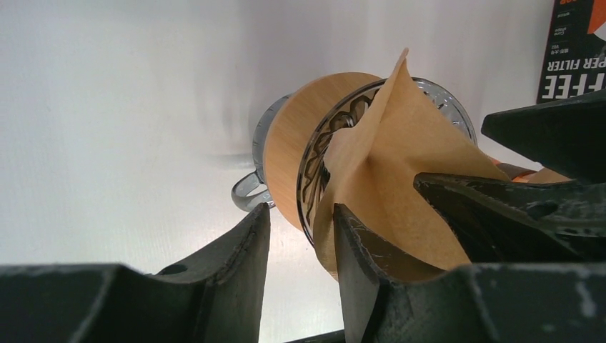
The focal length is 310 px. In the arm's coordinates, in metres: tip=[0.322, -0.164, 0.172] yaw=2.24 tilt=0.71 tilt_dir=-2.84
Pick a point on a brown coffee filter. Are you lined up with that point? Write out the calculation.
Brown coffee filter: at (404, 142)
Spot straight below the gripper: (276, 180)
Error right in the image ≈ 0.047 m
Error up in the image ≈ 0.032 m
Image right, in the arm's axes = (cos(yaw), sin(yaw)) = (cos(2.24), sin(2.24)) = (-0.620, 0.784)
Image up, in the arm's axes = (-sin(yaw), cos(yaw)) = (-0.784, -0.620)
Move = error right × image right + error up × image up = 0.047 × (-0.620, 0.784) + 0.032 × (-0.784, -0.620) = (-0.054, 0.017) m
New position = tip + move = (0.322, -0.164) + (-0.054, 0.017) = (0.268, -0.147) m
Length of the move = √((-0.054)² + 0.017²) = 0.057 m
Lined up (within 0.02 m)? 0.057 ≥ 0.02, so no
